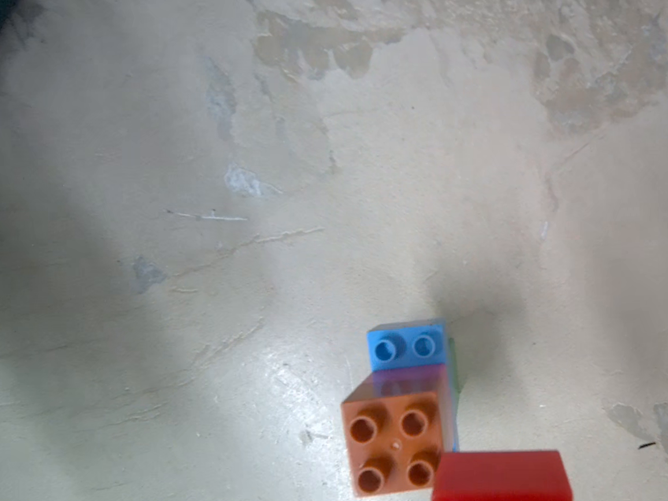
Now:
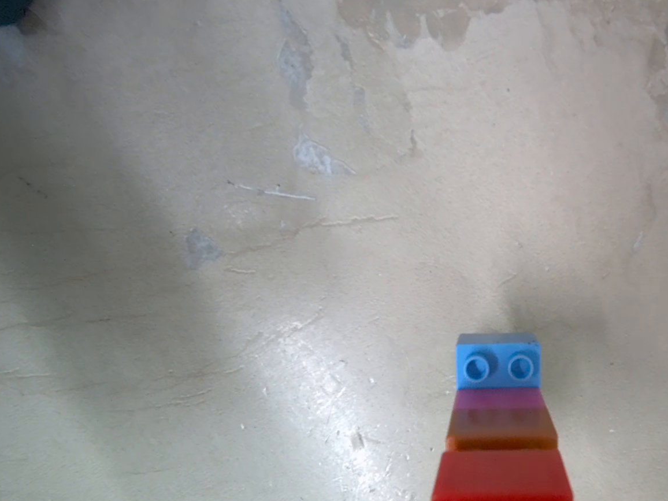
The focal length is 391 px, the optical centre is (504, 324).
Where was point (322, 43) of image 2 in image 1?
[242, 82]
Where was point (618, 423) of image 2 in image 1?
[546, 398]
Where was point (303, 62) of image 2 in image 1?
[227, 100]
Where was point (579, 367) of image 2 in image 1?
[504, 350]
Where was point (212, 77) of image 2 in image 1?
[146, 120]
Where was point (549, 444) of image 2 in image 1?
[432, 400]
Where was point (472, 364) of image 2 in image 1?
[381, 347]
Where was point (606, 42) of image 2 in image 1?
[495, 59]
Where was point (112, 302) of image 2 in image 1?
[68, 330]
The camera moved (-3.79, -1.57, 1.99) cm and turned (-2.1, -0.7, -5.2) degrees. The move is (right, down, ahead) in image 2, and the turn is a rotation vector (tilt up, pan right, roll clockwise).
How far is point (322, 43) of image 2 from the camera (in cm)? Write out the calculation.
Match in image 1: (242, 82)
Lens distortion: small, but non-square pixels can throw off triangulation
Depth ≈ 17.7 cm
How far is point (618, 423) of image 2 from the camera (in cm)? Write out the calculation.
Match in image 1: (546, 398)
Lens distortion: small
Without the rotation = (546, 398) rotated by (2.1, 0.7, 5.2) degrees = (544, 387)
Disparity in x = 544 - 618 = -74 px
Pixels from centre = 544 - 504 = 40 px
Depth = (focal length * move right - pixels from centre * move ahead) / disparity = (391 * (-3.79) - 40 * 1.99) / (-74) = (-1481.89 - 79.6) / (-74) = -1561.49 / (-74) = 21.1 cm
